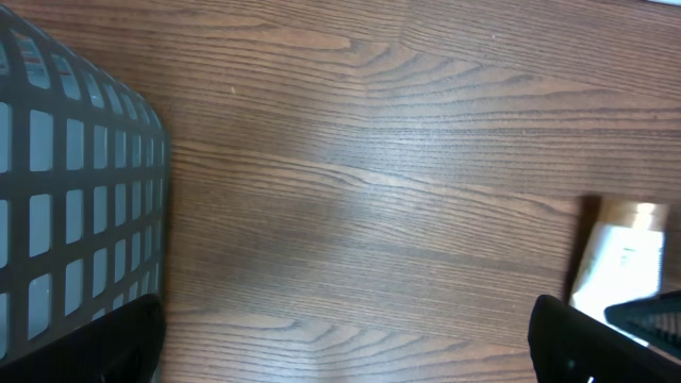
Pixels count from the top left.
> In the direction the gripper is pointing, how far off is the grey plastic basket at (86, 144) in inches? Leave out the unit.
3.9
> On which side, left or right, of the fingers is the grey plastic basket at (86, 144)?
left
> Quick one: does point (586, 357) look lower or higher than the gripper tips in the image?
lower
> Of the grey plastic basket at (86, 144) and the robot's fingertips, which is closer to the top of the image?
the grey plastic basket at (86, 144)
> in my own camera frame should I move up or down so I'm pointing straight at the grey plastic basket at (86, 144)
up
